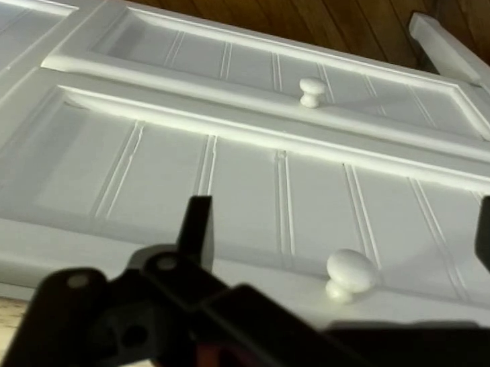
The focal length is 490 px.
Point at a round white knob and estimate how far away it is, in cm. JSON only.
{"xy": [351, 271], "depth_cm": 24.9}
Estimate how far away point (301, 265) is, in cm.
29.4
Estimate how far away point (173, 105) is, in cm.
40.1
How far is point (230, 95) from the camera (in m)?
0.444
